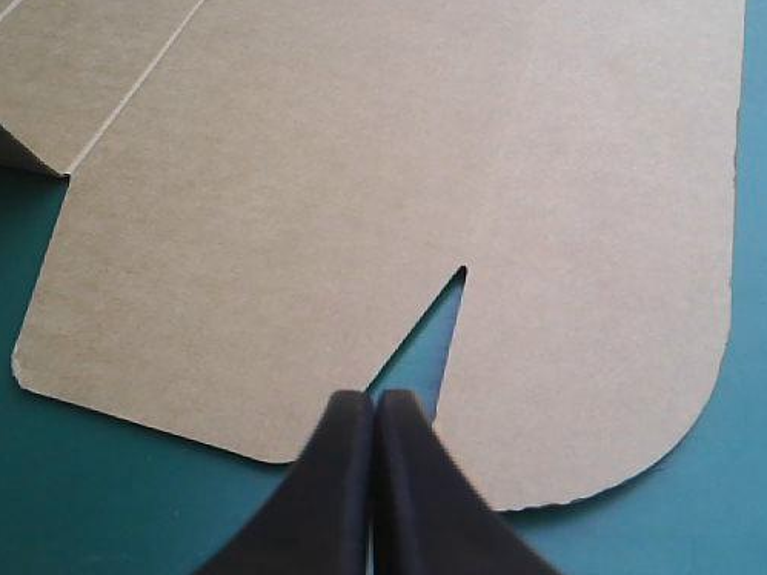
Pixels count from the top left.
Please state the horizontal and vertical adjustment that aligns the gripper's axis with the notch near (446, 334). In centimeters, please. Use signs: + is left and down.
[-2.9, 5.7]

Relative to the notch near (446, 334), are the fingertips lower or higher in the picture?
lower

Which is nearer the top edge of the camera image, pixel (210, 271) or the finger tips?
pixel (210, 271)

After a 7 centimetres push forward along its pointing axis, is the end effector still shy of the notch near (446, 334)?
yes

